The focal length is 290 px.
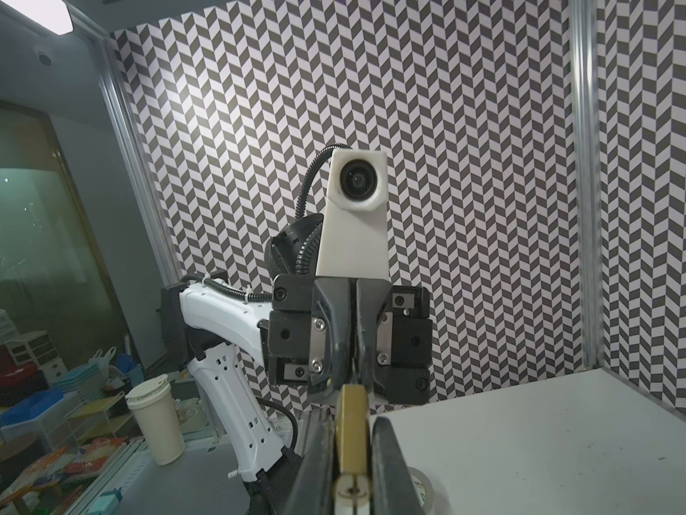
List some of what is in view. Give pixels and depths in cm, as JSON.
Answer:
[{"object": "small brass padlock", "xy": [352, 446], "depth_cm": 7.4}]

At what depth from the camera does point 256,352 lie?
0.327m

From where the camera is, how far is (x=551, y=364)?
29.43 inches

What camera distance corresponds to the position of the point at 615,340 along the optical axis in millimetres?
675

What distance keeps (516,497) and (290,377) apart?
0.502m

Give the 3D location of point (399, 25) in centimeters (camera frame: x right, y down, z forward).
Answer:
(12.1, -45.8, 62.9)

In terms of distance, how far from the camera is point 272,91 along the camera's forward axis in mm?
652

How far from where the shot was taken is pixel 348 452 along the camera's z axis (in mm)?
73

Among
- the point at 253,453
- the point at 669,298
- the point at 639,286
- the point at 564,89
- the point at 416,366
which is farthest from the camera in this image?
the point at 564,89

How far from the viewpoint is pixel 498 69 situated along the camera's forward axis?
2.098 feet

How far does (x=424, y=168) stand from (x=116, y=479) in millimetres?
1023

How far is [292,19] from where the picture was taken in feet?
2.070

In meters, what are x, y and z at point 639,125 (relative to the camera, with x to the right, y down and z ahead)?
(0.568, -0.240, 0.551)

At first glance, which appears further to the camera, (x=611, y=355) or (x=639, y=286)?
(x=611, y=355)

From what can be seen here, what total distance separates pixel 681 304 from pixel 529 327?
275mm

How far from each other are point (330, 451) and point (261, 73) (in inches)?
28.83

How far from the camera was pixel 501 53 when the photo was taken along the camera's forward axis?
63.5 centimetres

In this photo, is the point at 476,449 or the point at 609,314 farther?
the point at 609,314
